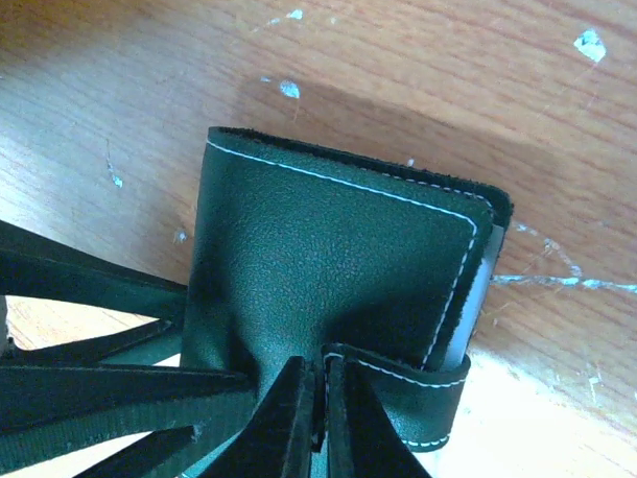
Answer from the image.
How far does the spot at (455, 228) lie from the point of view of this shot?
approx. 8.1 cm
14 cm — is the spot at (274, 253) closer than that to the camera? Reply YES or NO.
YES
Taking depth into account, what's the distance between the spot at (299, 88) and the spot at (607, 148)?
approx. 7.2 cm
Where along the depth axis is the spot at (587, 216), counting from the camera?
approx. 8.8 cm
depth check: the spot at (299, 88) vs the spot at (607, 148), which is farther
the spot at (299, 88)
checking depth order, the spot at (446, 458) or the spot at (37, 43) nearer the camera?
the spot at (446, 458)
